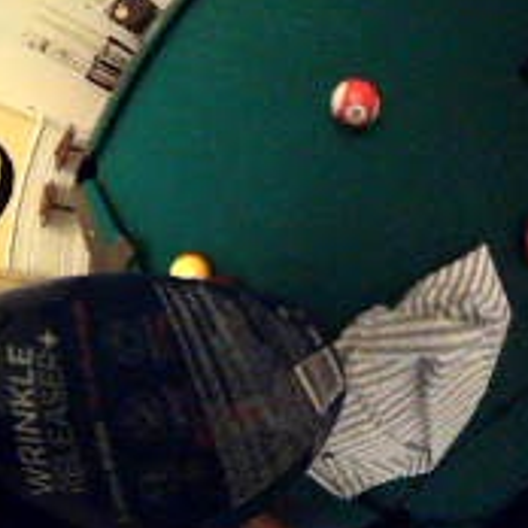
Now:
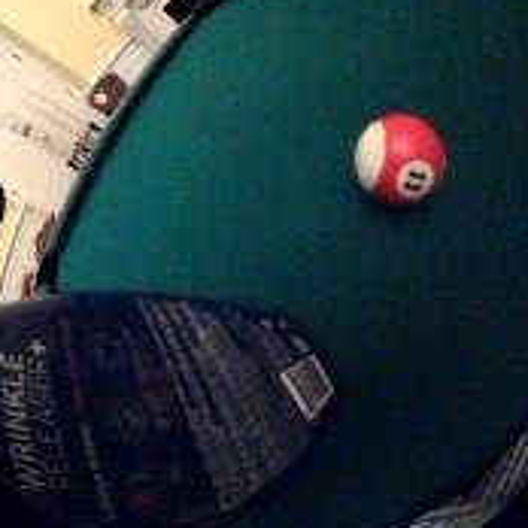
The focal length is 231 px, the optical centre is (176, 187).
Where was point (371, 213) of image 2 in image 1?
[335, 128]
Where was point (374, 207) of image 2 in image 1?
[337, 125]
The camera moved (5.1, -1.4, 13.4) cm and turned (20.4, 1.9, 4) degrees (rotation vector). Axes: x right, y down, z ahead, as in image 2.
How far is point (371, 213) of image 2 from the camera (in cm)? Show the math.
In image 1: (335, 128)
Lens distortion: too large to triangulate
Estimated depth: about 12.5 cm
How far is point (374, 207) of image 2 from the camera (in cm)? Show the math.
In image 1: (337, 125)
Lens distortion: too large to triangulate
Estimated depth: about 12.5 cm
